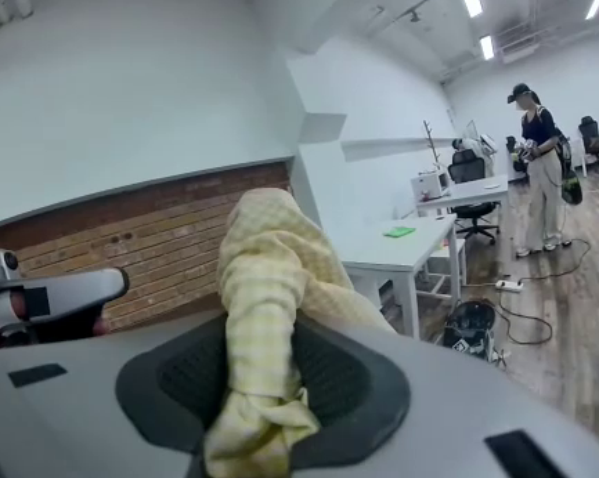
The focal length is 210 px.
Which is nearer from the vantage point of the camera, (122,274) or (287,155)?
(122,274)

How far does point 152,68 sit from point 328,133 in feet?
3.83

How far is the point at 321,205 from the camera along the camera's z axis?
4.336ft

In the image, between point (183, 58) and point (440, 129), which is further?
point (440, 129)

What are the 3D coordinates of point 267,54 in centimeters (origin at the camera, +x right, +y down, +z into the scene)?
(-18.0, -127.3, 110.5)

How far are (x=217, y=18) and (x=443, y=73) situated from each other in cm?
538.0

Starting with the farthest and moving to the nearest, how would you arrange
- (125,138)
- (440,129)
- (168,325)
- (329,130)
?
(440,129) > (329,130) > (125,138) > (168,325)

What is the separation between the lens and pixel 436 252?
61.55 inches

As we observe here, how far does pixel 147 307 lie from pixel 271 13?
2.06 meters

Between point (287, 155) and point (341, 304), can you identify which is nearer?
point (341, 304)

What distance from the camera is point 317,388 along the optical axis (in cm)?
8.7

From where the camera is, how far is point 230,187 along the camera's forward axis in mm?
1151

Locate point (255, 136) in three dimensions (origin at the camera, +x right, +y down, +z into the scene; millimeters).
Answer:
(-249, -601, 1105)

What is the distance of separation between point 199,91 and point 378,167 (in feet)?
5.96

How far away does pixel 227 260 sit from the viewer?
109 mm

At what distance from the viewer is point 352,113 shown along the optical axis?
165.7 cm

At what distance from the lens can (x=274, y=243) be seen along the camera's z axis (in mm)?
109

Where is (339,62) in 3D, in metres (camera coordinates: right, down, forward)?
(0.460, -1.703, 1.638)

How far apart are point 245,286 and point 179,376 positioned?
4.9cm

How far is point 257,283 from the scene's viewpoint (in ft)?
0.33

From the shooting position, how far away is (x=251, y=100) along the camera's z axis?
1085 millimetres

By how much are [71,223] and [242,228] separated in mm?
1162

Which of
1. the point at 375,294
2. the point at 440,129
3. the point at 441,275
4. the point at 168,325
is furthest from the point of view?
the point at 440,129
